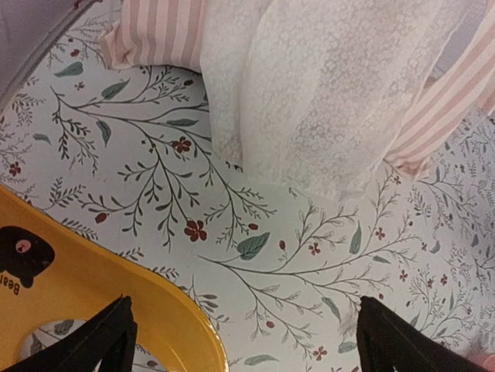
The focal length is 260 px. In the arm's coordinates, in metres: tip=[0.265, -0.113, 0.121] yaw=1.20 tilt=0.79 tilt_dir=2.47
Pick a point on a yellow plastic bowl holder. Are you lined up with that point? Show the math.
Yellow plastic bowl holder: pixel (93, 291)
Going straight down, the gripper lands at: (205, 288)
Offset right in the picture ≈ -0.082 m
Offset up in the picture ≈ -0.005 m
Picture right, in the arm's axes = (cos(yaw), sin(yaw)) = (cos(1.20), sin(1.20)) = (0.362, 0.932)
Picture up, in the arm's axes = (-sin(yaw), cos(yaw)) = (-0.932, 0.362)
Move = offset right · picture right + offset up · picture up = -0.082 · (0.362, 0.932) + (-0.005) · (-0.932, 0.362) = (-0.025, -0.078) m
Target = tip + move = (0.265, -0.113) + (-0.025, -0.078) = (0.240, -0.191) m
Distance to move = √((-0.025)² + (-0.078)²) = 0.082 m
Lined up (within 0.02 m)? 0.082 ≥ 0.02, so no
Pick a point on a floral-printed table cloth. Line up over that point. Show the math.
Floral-printed table cloth: pixel (255, 256)
Going straight down, the gripper lands at: (205, 288)
Offset right in the picture ≈ 0.042 m
Offset up in the picture ≈ 0.026 m
Picture right, in the arm's axes = (cos(yaw), sin(yaw)) = (cos(1.20), sin(1.20)) = (0.362, 0.932)
Picture up, in the arm's axes = (-sin(yaw), cos(yaw)) = (-0.932, 0.362)
Move = offset right · picture right + offset up · picture up = 0.042 · (0.362, 0.932) + 0.026 · (-0.932, 0.362) = (-0.009, 0.049) m
Target = tip + move = (0.265, -0.113) + (-0.009, 0.049) = (0.256, -0.064) m
Distance to move = √((-0.009)² + 0.049²) = 0.050 m
Lined up before moving (within 0.02 m)? 0.050 ≥ 0.02, so no
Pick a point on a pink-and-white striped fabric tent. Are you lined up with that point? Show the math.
Pink-and-white striped fabric tent: pixel (164, 32)
Going straight down, the gripper lands at: (205, 288)
Offset right in the picture ≈ -0.053 m
Offset up in the picture ≈ 0.192 m
Picture right, in the arm's axes = (cos(yaw), sin(yaw)) = (cos(1.20), sin(1.20)) = (0.362, 0.932)
Picture up, in the arm's axes = (-sin(yaw), cos(yaw)) = (-0.932, 0.362)
Move = offset right · picture right + offset up · picture up = -0.053 · (0.362, 0.932) + 0.192 · (-0.932, 0.362) = (-0.198, 0.020) m
Target = tip + move = (0.265, -0.113) + (-0.198, 0.020) = (0.067, -0.093) m
Distance to move = √((-0.198)² + 0.020²) = 0.199 m
Lined up (within 0.02 m)? 0.199 ≥ 0.02, so no
